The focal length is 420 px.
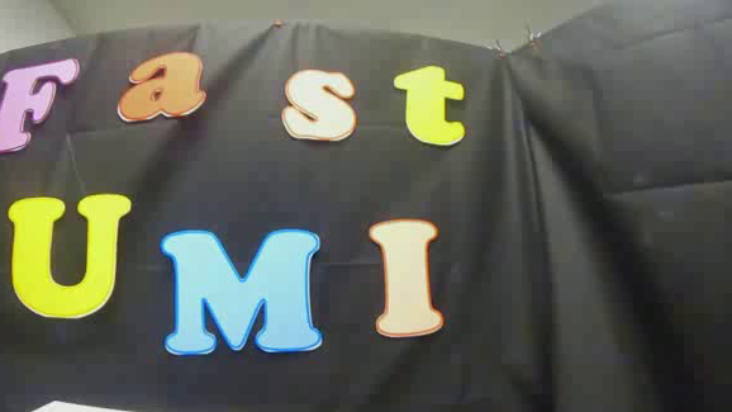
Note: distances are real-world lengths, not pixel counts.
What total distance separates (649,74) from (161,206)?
1.117m

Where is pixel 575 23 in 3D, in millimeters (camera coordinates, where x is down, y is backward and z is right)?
(-606, -916, 569)

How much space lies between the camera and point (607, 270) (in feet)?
2.440

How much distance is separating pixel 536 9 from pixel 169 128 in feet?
4.086

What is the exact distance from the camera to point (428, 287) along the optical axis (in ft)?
2.984

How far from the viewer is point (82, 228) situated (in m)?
0.741

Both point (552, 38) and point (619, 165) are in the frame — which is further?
point (552, 38)

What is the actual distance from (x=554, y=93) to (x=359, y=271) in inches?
28.91

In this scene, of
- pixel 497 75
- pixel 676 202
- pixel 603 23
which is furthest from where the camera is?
pixel 497 75

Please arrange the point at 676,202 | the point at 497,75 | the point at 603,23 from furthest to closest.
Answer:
the point at 497,75 → the point at 603,23 → the point at 676,202

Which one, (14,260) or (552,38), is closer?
(14,260)

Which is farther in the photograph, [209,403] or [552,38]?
[552,38]

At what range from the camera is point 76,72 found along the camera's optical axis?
0.826m

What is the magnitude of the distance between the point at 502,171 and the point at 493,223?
0.168 m

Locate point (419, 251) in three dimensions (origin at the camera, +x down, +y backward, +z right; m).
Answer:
(0.118, -0.930, 0.126)

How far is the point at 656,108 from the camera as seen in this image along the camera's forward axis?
0.671m

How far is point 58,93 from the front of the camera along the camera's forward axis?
2.621 ft

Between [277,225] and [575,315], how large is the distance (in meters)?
0.684

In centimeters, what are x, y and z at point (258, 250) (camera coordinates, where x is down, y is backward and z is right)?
(10.4, -84.3, -23.0)

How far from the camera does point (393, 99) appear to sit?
1.051m

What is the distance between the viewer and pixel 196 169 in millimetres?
855

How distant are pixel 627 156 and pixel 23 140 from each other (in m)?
1.391

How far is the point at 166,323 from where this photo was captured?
2.437 feet
